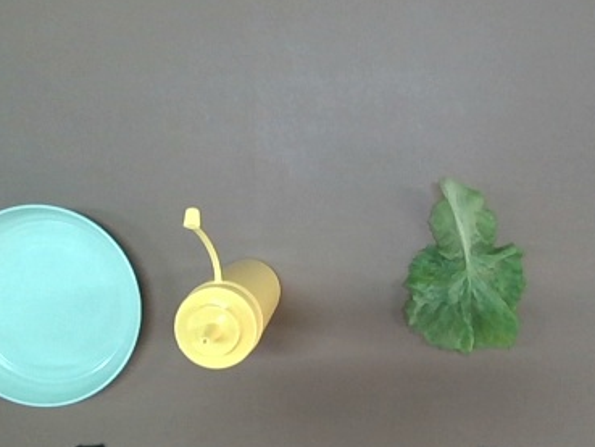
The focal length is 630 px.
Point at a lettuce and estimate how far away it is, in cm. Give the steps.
Pixel: (466, 283)
Opposite edges: (447, 348), (492, 212)
Apparent size = sqrt((492 - 447)^2 + (348 - 212)^2) = 143 px
True size: about 13.9 cm
Depth = focal length * true size / apparent size = 630 * 13.9 / 143 = 61.2 cm
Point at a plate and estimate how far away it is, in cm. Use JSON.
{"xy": [39, 300], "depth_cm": 61.8}
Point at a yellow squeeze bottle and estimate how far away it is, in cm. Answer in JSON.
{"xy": [223, 320], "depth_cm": 44.4}
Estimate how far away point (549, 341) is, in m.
0.62
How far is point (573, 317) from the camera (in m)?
0.61
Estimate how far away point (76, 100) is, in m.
0.61
